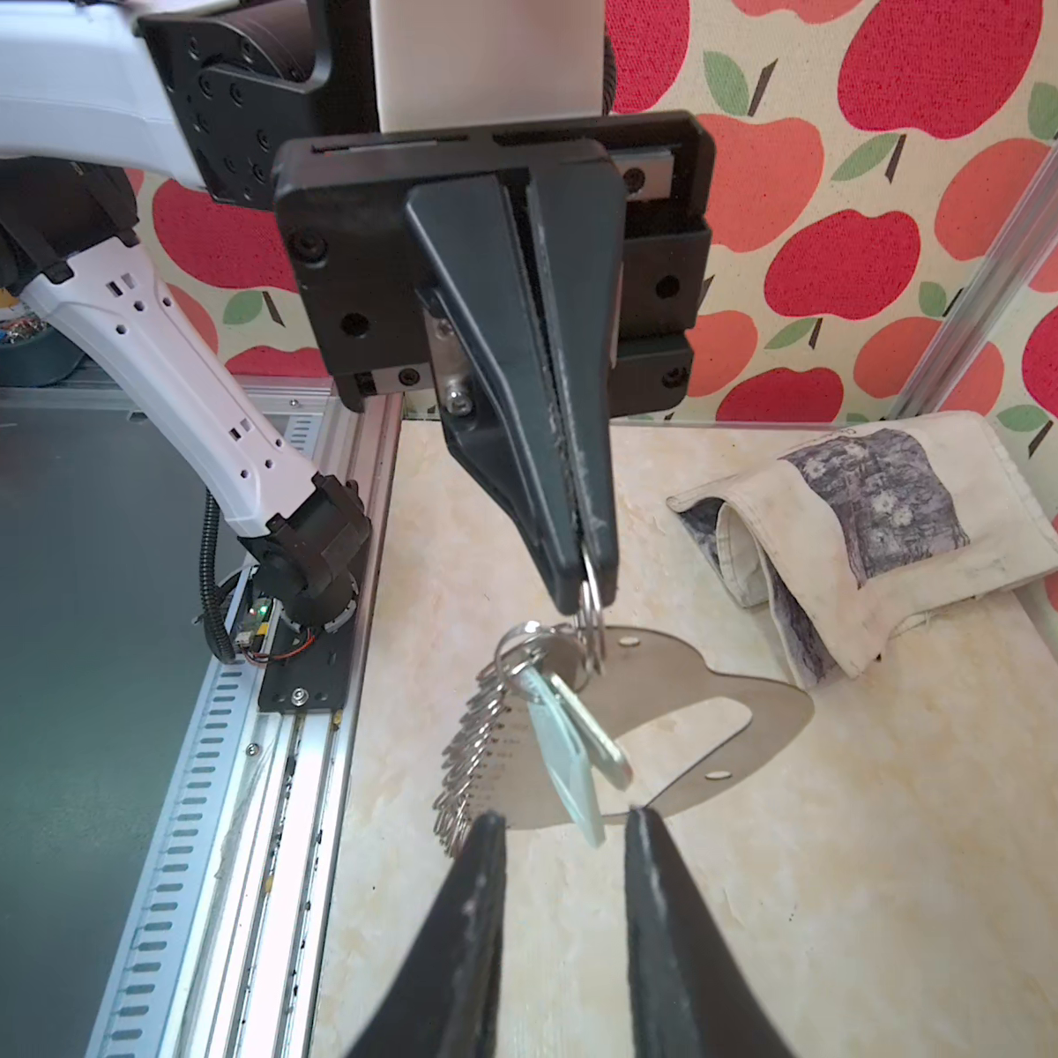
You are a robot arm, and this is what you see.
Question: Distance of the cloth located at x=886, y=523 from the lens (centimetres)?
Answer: approximately 62.3 centimetres

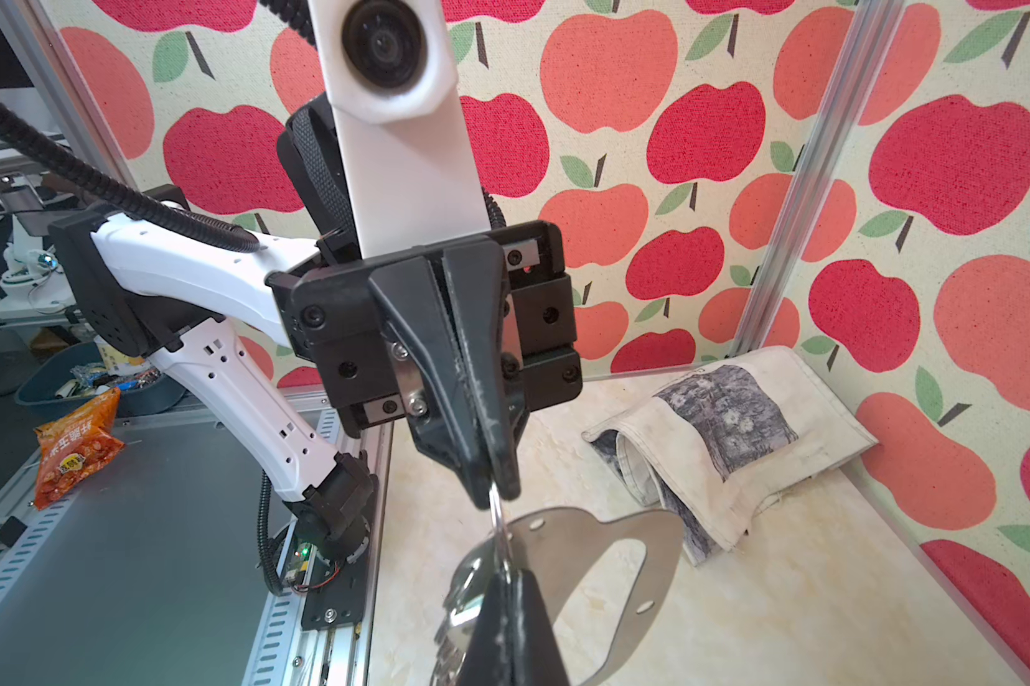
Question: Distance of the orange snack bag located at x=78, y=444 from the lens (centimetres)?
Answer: approximately 63.5 centimetres

